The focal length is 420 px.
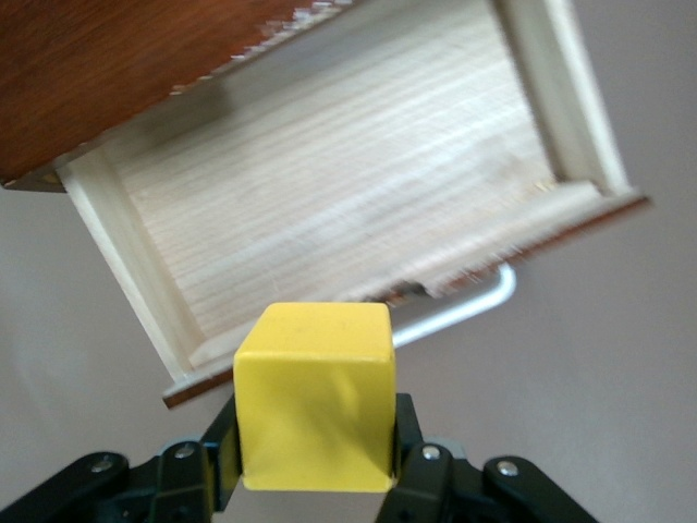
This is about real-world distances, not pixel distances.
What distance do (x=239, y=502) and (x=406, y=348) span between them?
26.2 centimetres

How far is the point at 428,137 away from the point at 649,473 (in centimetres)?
44.6

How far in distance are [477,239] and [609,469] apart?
0.359m

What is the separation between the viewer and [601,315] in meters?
0.438

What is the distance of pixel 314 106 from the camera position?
0.303 metres

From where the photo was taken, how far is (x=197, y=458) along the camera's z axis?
112mm

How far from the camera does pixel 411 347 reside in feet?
1.469

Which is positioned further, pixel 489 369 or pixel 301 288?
pixel 489 369

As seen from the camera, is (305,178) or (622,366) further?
(622,366)

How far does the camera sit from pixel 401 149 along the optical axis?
1.006ft

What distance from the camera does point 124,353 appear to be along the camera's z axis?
0.458 meters

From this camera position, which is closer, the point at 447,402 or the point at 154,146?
the point at 154,146

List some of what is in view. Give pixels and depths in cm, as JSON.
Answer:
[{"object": "block", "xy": [316, 391], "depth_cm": 13.3}, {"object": "handle", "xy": [462, 309], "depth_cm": 29.1}, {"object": "open drawer", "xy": [328, 206], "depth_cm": 31.5}]

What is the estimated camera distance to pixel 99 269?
1.469 ft

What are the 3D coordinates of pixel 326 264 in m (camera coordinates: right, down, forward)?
(-0.019, 0.001, 0.321)

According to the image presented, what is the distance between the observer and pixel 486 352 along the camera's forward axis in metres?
0.446

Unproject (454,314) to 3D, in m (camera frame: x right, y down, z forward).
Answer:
(0.072, 0.035, 0.292)

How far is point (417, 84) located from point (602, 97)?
0.771ft
